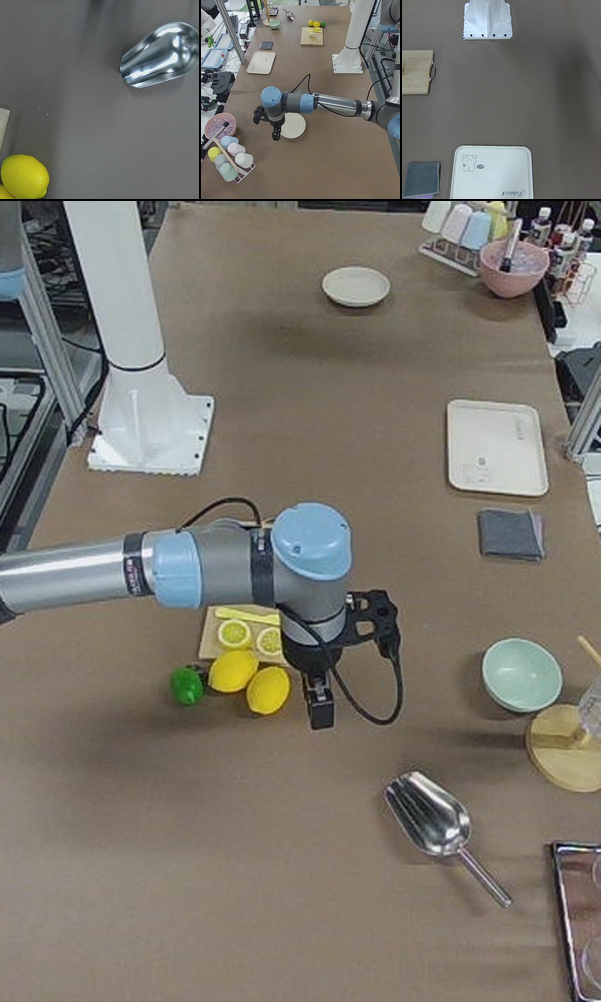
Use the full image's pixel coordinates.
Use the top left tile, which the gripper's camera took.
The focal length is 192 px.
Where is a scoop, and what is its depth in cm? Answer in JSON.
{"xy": [161, 54], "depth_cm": 35.5}
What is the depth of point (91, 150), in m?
0.376
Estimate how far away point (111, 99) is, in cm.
37.8
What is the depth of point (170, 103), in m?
0.385
